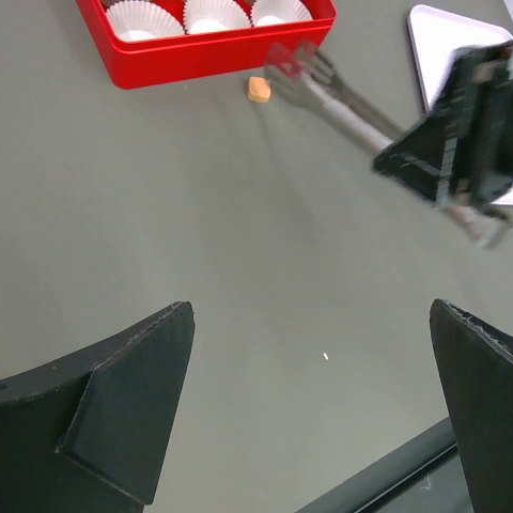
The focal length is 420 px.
1. Would a small pan to the left move the red tray at column 156, row 61 closer to the edge of the picture?
no
2. Ignoring the half of the frame that the part of the red tray at column 156, row 61 is missing from, which half remains to look at, right or left?
left
3. Suppose the picture were reflected as in a mirror. Where would the paper cup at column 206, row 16 sit relative to the gripper, right or left?
right
